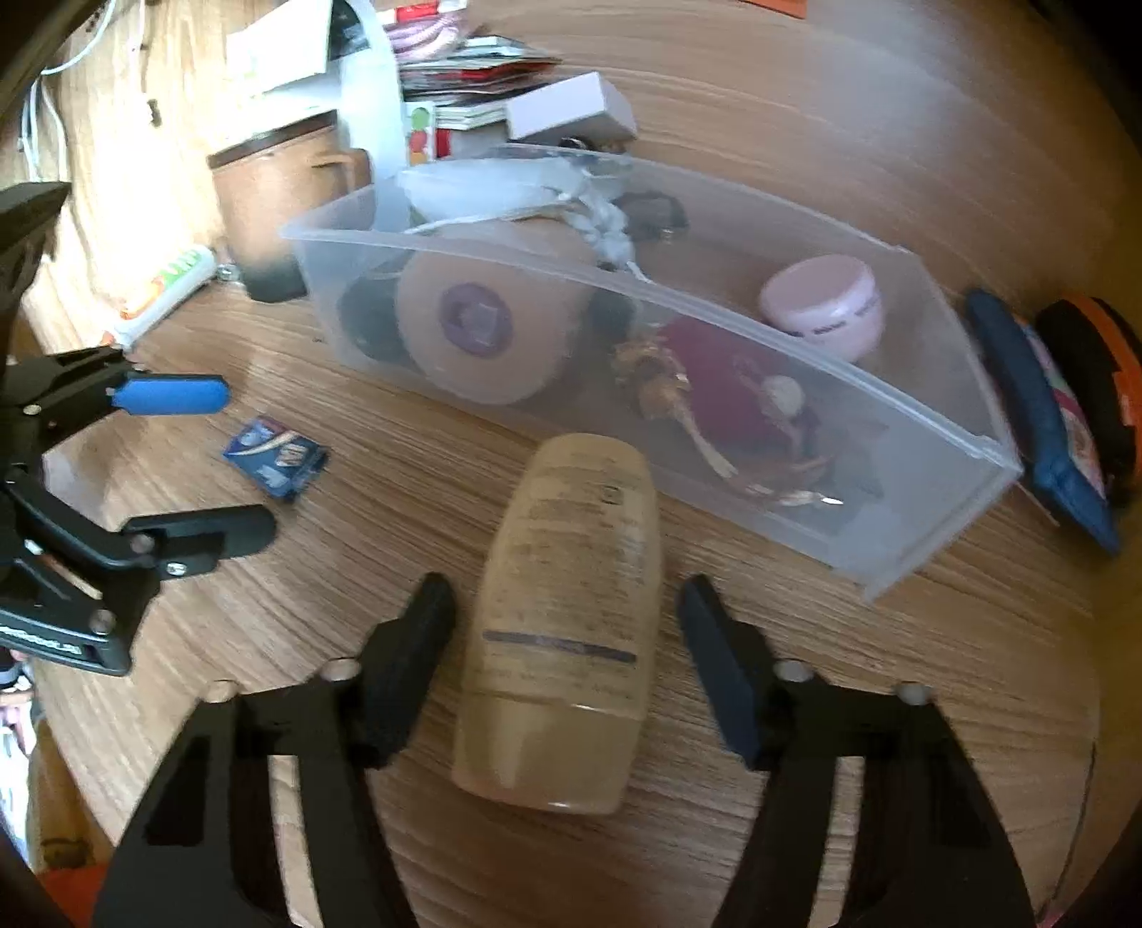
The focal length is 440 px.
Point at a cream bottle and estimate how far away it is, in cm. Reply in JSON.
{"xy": [564, 622], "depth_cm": 9.5}
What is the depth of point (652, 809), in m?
0.09
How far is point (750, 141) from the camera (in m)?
0.24
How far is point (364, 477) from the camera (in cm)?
15.1
